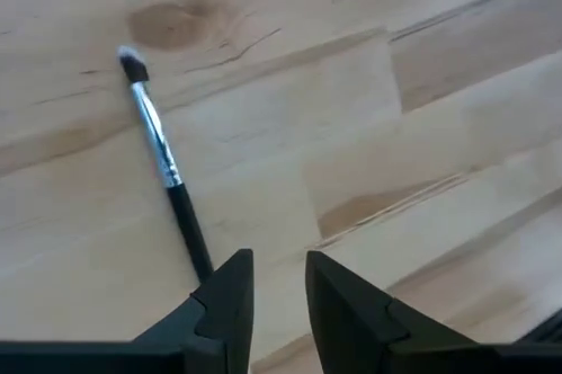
Question: With depth held fixed, what translation aligns the gripper with the makeup brush? Use mm. Roughly is fine.
Answer: Move 56 millimeters left and 61 millimeters up to align with the makeup brush.

Question: would 30 millimeters of forward travel leave the gripper short of the makeup brush
True or false?
Answer: true

